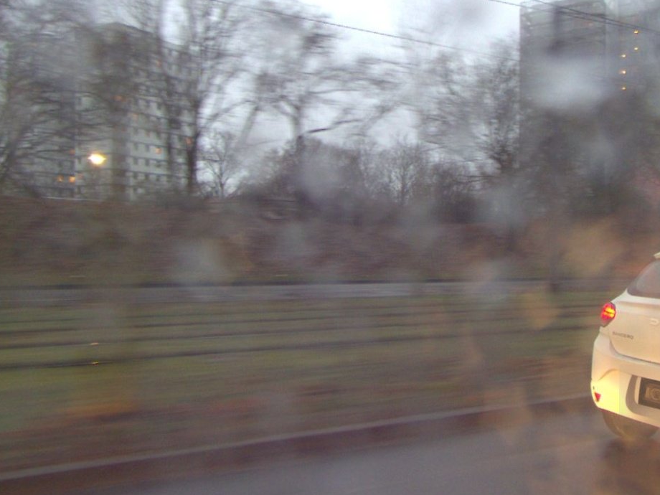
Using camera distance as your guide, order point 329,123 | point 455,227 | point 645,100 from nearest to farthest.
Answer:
point 645,100 → point 329,123 → point 455,227

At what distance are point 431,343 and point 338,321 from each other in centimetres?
244

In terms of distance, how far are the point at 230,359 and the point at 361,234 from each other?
78.0ft

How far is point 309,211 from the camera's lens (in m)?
33.1

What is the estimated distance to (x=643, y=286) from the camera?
4.10 meters

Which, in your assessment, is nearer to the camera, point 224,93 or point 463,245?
point 463,245

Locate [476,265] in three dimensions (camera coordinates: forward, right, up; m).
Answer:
(31.82, 6.65, -0.75)

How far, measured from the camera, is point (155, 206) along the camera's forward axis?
94.6 feet

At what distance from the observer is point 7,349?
813 centimetres

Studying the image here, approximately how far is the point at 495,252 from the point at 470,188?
1308 centimetres

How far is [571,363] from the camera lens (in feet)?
14.3

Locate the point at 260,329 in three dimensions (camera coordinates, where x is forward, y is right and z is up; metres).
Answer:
(10.30, -1.00, -1.14)

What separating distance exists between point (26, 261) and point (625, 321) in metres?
22.0

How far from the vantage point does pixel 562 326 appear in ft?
14.8

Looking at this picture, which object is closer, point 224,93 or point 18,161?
point 18,161

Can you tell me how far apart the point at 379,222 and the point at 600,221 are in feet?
57.2

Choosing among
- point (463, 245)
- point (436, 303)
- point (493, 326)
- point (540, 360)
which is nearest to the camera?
point (540, 360)

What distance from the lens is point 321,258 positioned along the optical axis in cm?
2852

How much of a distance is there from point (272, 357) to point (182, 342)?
1515 mm

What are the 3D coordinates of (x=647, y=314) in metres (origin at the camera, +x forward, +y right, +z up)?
(4.02, 1.83, -0.37)

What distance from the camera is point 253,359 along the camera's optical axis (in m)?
7.70

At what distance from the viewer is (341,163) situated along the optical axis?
96.7 feet

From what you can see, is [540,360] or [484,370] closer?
[540,360]
